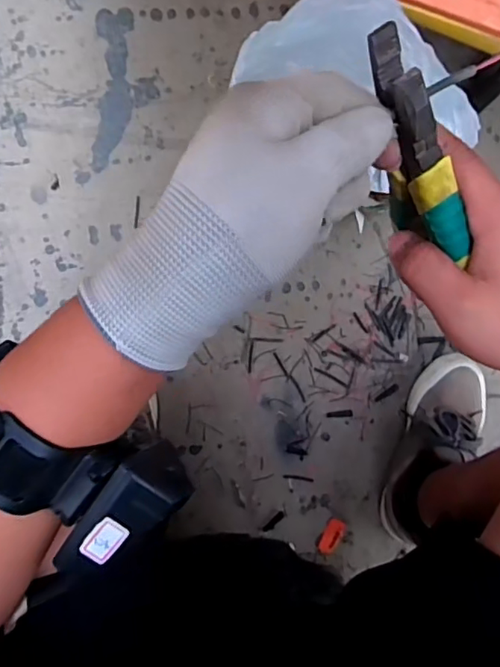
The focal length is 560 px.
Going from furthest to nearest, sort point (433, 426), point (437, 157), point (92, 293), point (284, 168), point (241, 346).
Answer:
point (241, 346)
point (433, 426)
point (437, 157)
point (92, 293)
point (284, 168)

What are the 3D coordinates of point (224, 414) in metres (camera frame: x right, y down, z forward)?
(-0.036, 0.115, 0.804)

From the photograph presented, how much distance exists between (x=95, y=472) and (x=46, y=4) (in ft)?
2.517

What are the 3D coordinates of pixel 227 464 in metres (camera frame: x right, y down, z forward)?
(-0.032, 0.186, 0.805)

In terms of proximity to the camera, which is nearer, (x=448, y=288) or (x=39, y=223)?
(x=448, y=288)

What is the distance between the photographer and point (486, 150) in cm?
81.4

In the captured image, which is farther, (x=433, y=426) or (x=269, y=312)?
(x=269, y=312)

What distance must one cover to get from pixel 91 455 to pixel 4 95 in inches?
27.68

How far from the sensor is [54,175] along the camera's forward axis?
0.784m

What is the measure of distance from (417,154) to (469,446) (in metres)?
0.581

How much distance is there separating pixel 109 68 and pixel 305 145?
2.252 ft

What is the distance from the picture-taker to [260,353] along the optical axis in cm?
80.1

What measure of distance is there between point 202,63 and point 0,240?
37.8 cm

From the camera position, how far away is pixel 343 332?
2.649 feet

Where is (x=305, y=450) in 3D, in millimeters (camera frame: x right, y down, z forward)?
(81, 167, 811)

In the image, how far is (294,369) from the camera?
80.7 cm

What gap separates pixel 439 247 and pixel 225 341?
537 mm

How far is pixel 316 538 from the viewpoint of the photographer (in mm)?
811

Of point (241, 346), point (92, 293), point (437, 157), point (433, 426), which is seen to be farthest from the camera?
point (241, 346)

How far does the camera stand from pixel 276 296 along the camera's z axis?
799 mm

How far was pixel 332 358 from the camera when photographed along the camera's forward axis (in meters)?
0.809

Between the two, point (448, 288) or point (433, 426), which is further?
point (433, 426)

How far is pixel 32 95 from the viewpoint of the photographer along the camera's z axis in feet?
2.547
